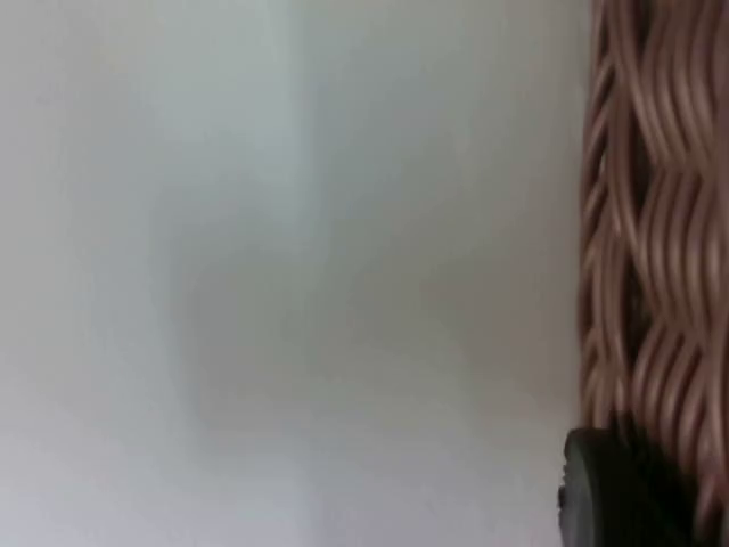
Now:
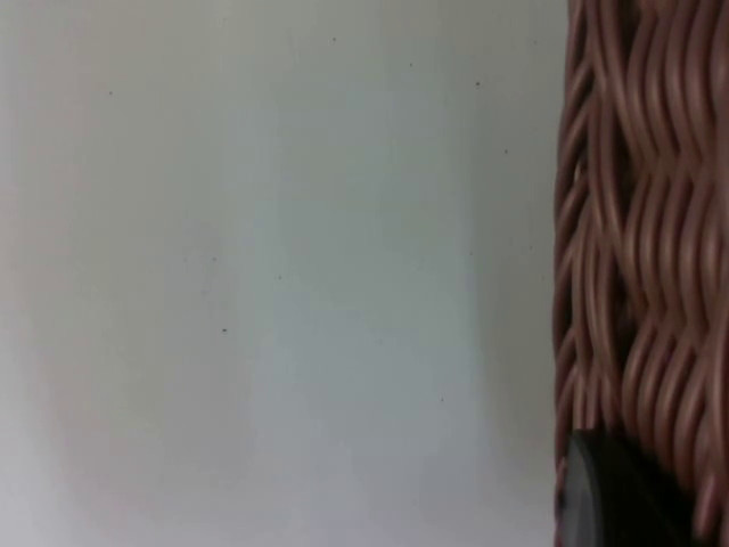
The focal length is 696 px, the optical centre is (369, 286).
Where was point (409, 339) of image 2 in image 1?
out of view
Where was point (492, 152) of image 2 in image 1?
out of view
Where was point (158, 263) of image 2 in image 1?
out of view
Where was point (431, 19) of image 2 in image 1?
out of view
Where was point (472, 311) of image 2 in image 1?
out of view
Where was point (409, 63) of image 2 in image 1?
out of view
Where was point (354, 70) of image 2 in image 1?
out of view
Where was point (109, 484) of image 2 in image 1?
out of view
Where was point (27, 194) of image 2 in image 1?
out of view
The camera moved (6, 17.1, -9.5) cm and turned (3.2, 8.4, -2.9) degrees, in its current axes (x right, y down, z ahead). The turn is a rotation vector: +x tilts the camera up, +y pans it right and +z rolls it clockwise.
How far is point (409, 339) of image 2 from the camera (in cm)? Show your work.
In image 1: out of view, so can't triangulate
Depth: about 28.4 cm
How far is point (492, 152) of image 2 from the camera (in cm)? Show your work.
In image 1: out of view, so can't triangulate
Depth: about 29.2 cm
